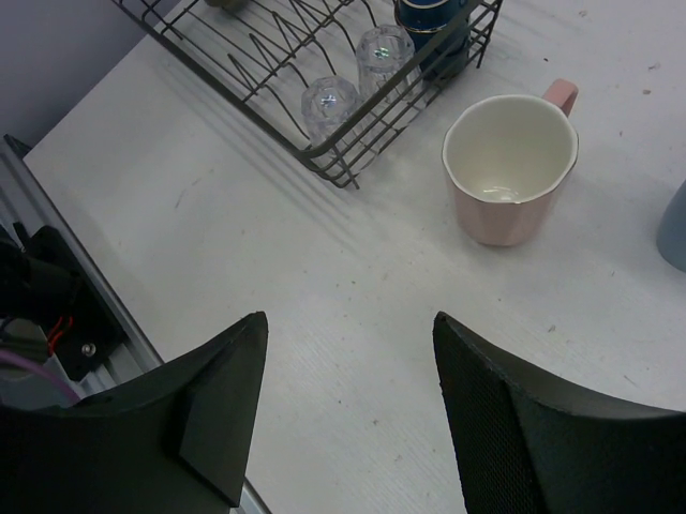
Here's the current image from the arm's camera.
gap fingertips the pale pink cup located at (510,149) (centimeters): 22.5
